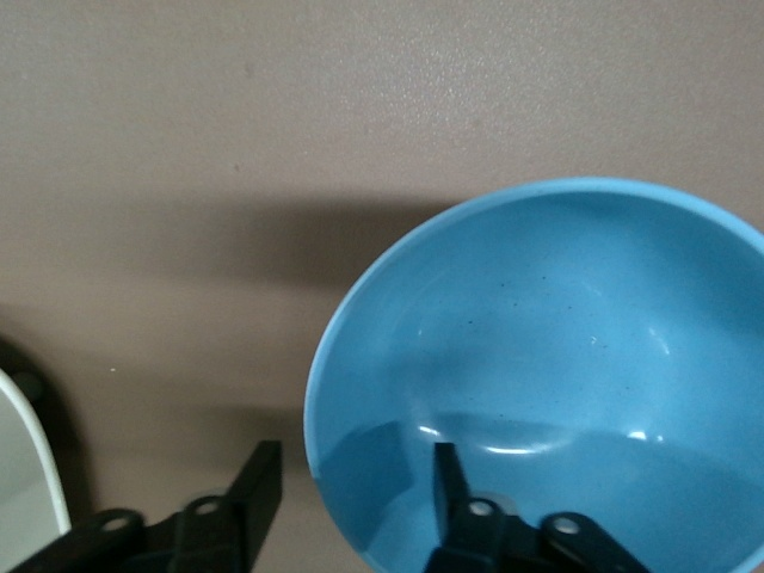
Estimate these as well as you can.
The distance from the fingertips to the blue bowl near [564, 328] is 87 mm.
